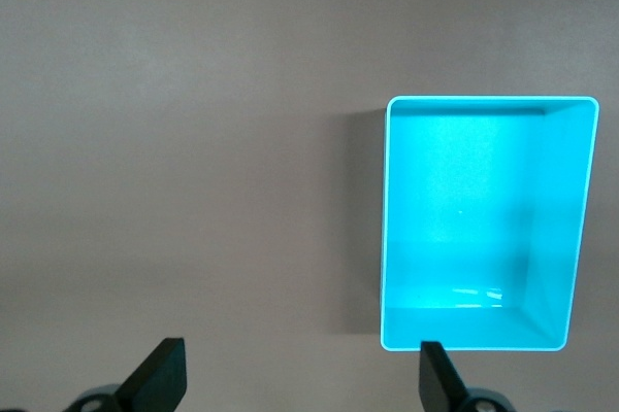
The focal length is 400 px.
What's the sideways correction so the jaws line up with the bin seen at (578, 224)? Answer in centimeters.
right 31.4
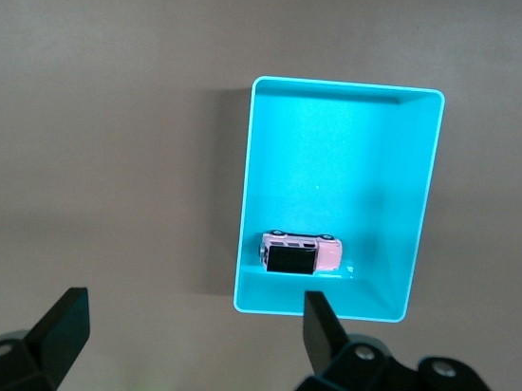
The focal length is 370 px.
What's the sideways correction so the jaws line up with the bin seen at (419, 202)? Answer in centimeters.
right 27.6
